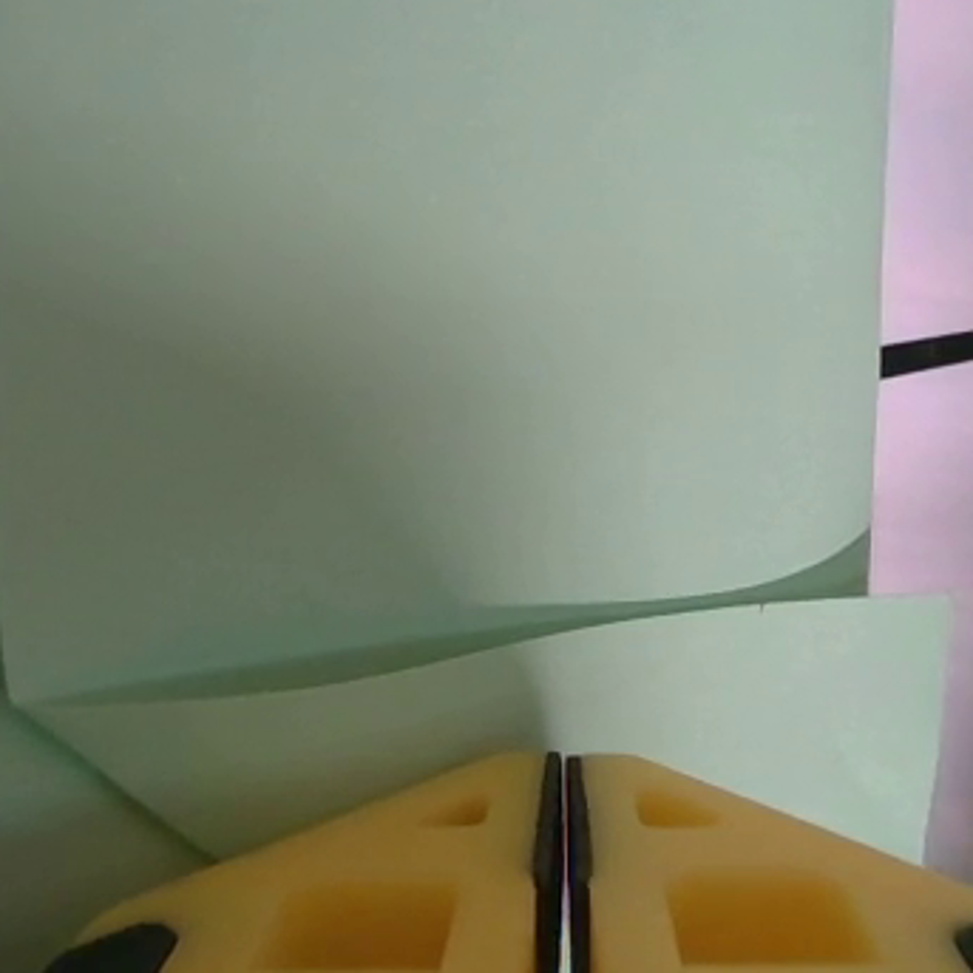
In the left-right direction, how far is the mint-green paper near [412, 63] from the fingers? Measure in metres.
Left by 0.012 m.

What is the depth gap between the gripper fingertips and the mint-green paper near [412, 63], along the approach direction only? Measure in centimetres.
~2.0 cm.

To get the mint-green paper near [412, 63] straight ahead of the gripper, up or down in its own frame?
Up.

